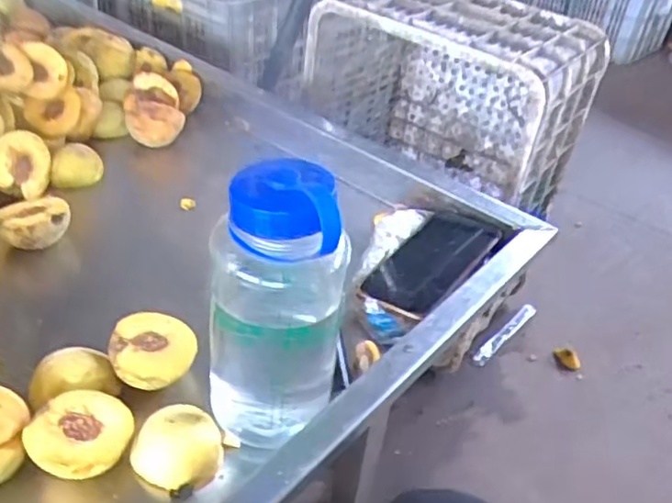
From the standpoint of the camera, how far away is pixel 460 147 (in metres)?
1.173

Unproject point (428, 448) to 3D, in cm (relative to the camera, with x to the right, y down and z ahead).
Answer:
(13.6, 29.1, 98.8)

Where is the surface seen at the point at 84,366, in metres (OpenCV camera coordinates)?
(-0.188, 0.086, 0.502)

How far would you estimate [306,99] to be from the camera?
1038mm

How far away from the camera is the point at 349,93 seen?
1.084 m

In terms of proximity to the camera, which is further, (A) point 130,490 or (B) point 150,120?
(B) point 150,120

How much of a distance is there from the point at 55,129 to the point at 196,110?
197 mm

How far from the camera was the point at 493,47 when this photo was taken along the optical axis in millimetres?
849

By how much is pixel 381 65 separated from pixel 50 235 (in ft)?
2.238

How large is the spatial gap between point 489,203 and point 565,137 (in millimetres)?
372

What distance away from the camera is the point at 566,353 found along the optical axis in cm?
116.5

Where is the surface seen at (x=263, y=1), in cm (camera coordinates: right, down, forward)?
(-13.6, -46.7, 124.9)

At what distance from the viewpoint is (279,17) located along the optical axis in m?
1.291

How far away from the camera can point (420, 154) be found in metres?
1.237

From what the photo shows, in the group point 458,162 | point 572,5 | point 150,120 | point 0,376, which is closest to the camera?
point 0,376

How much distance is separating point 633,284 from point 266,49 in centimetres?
85.7

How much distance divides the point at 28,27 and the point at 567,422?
3.339ft

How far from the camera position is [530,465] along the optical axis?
3.256 feet

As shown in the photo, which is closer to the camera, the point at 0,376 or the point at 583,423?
the point at 0,376

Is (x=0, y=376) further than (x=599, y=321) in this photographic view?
No

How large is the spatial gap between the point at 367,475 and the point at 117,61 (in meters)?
0.641

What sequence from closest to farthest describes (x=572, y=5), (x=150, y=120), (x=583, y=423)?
(x=150, y=120) → (x=583, y=423) → (x=572, y=5)

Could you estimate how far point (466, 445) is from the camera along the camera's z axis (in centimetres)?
100.2
